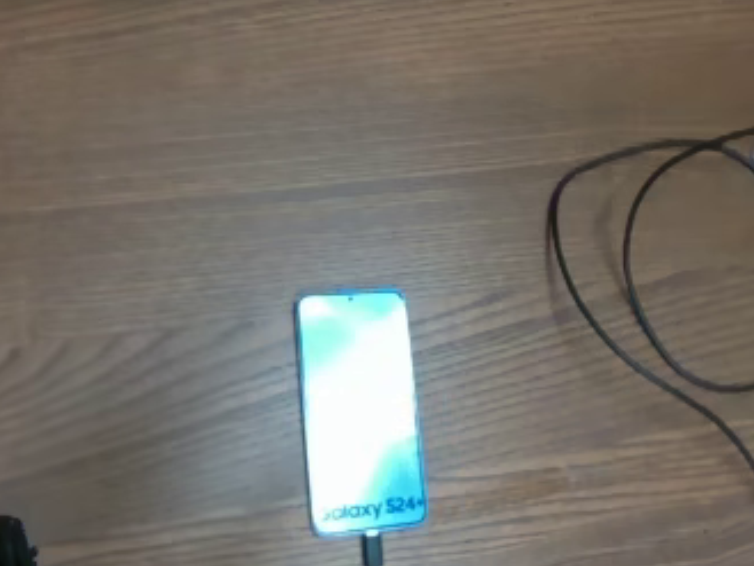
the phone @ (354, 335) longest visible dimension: 159 mm
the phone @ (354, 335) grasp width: 75 mm
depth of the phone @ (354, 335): 507 mm
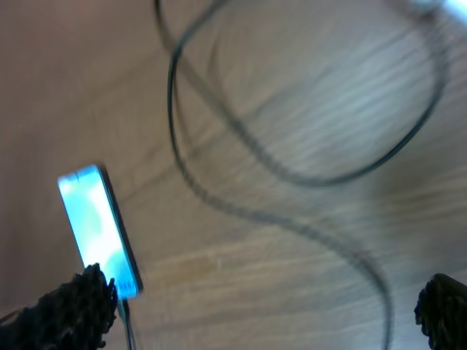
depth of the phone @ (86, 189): 370 mm
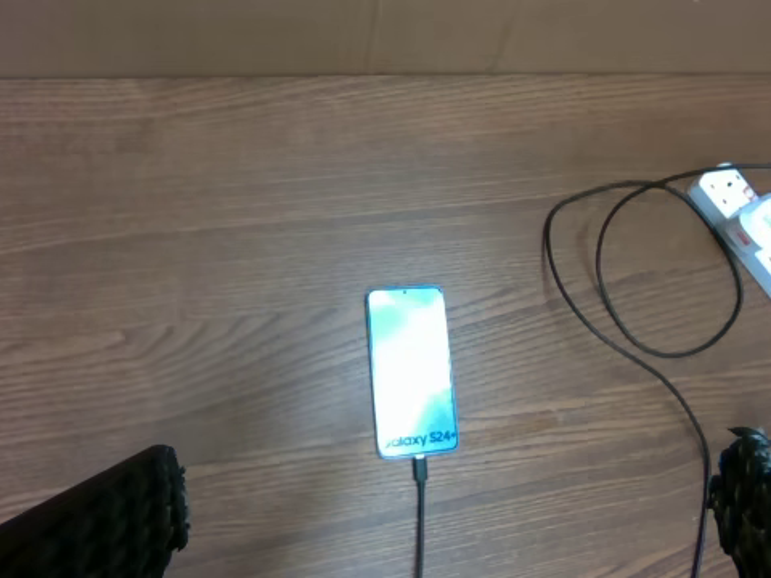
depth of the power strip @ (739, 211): 586 mm
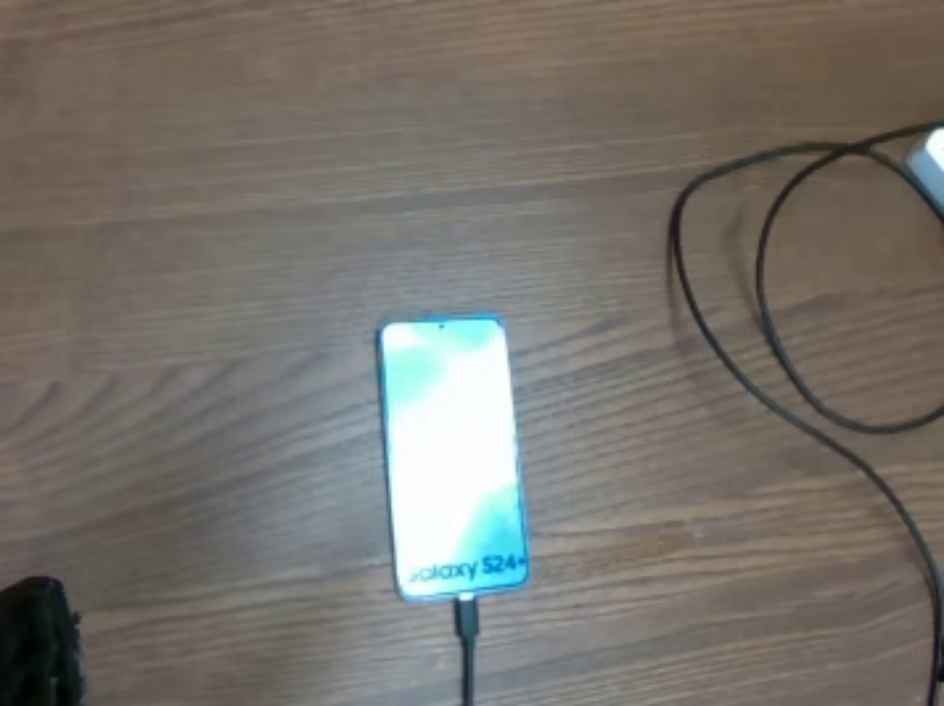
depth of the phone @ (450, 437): 498 mm
